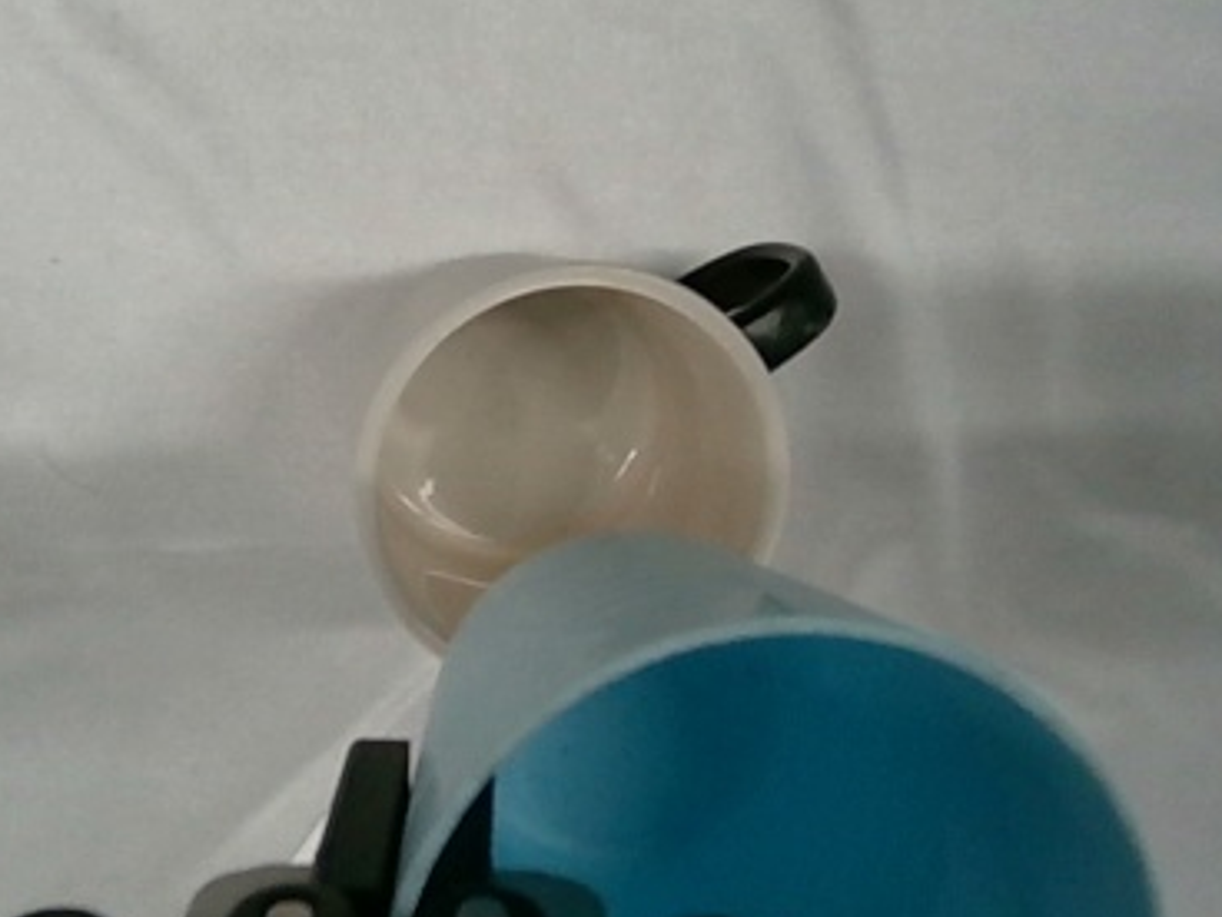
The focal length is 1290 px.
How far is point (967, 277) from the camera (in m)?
0.374
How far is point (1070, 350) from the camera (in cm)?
38.3
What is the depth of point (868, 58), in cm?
35.9
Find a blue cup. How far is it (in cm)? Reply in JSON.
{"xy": [705, 735], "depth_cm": 19.8}
